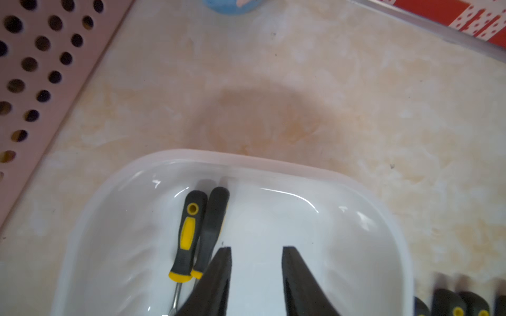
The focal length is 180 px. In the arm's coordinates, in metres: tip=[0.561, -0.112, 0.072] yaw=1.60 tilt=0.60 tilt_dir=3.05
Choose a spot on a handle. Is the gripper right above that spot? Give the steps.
Handle: at (194, 210)
Spot straight below the gripper: (250, 229)
Offset right in the image ≈ -0.043 m
Offset up in the image ≈ 0.018 m
Image right, in the arm's axes = (cos(yaw), sin(yaw)) = (cos(1.60), sin(1.60)) = (-0.029, 1.000)
Image up, in the arm's axes = (-sin(yaw), cos(yaw)) = (-1.000, -0.029)
Move = offset right × image right + offset up × image up = -0.043 × (-0.029, 1.000) + 0.018 × (-1.000, -0.029) = (-0.017, -0.044) m
Goal = tip + move = (0.561, -0.112) + (-0.017, -0.044) = (0.544, -0.156) m
Distance to move = √((-0.017)² + (-0.044)²) = 0.047 m
Lined up (within 0.02 m)? 0.047 ≥ 0.02, so no
